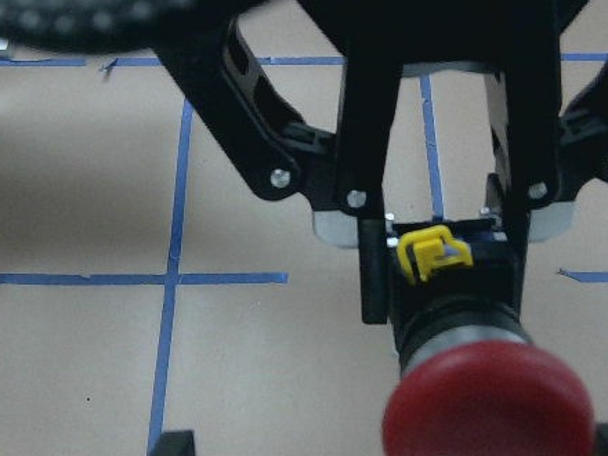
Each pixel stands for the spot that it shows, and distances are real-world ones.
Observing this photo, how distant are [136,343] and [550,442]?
44.5 cm

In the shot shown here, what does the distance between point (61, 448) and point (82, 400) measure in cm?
3.8

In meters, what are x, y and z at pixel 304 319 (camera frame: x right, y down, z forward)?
(0.001, 0.077, 0.544)

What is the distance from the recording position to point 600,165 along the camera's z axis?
17.7cm

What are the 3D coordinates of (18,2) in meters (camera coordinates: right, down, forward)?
(-0.055, -0.043, 0.125)

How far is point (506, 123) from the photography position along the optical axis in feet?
0.56

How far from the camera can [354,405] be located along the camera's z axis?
512 mm

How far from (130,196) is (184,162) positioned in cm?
5.9

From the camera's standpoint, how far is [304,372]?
52.5 centimetres

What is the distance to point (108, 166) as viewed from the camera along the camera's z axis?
0.62 metres

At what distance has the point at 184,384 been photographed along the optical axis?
20.70 inches

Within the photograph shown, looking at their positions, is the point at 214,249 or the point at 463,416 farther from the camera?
the point at 214,249

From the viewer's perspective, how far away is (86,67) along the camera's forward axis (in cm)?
66.9

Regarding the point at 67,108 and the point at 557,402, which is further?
the point at 67,108

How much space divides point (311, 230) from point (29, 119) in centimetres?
30.4

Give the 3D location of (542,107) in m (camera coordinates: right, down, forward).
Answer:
(0.062, -0.032, 0.164)

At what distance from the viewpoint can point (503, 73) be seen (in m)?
0.16

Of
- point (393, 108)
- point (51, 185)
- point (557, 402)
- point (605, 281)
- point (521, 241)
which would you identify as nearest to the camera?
point (557, 402)

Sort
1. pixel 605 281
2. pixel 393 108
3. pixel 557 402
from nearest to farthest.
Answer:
pixel 557 402, pixel 393 108, pixel 605 281

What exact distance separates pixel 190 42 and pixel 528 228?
0.11 m

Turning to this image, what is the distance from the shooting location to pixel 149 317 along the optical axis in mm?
551

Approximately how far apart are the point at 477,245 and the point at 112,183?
479 millimetres
